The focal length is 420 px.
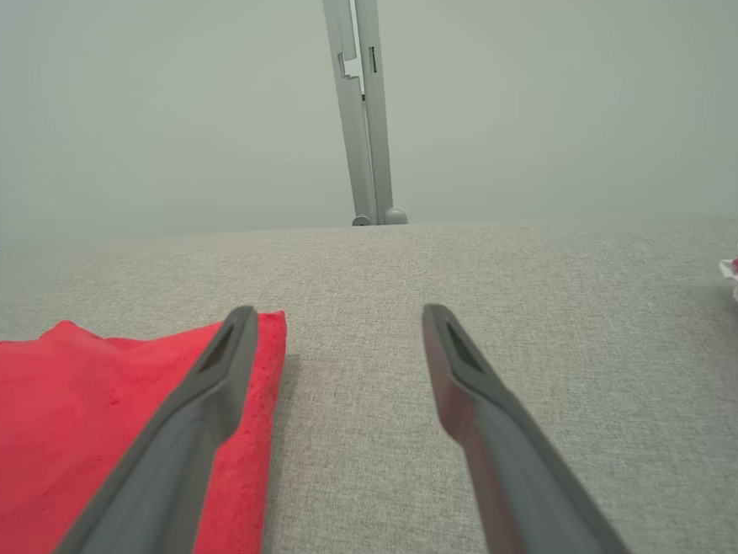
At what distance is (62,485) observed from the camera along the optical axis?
17.9 cm

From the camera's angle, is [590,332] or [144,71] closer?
[590,332]

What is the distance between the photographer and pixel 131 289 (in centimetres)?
37.5

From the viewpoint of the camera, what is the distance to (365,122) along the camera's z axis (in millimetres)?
685

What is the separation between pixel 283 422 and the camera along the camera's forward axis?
23.2 centimetres

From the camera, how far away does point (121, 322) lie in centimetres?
32.9

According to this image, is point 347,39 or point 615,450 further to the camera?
point 347,39

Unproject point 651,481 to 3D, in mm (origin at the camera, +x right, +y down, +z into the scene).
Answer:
(125, 91, 192)

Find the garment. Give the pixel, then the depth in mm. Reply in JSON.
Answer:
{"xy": [55, 437], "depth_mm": 194}

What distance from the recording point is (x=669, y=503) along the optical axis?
0.602 ft

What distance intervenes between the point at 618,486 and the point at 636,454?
0.069ft

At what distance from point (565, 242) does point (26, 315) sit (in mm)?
498

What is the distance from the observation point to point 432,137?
2.250 feet

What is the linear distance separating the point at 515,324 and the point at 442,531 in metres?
0.14

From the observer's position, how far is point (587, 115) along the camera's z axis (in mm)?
632

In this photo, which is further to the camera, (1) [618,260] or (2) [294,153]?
(2) [294,153]

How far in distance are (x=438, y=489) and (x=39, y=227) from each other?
3.655 ft

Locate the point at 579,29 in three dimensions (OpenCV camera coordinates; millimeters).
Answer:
(277, -327, 575)
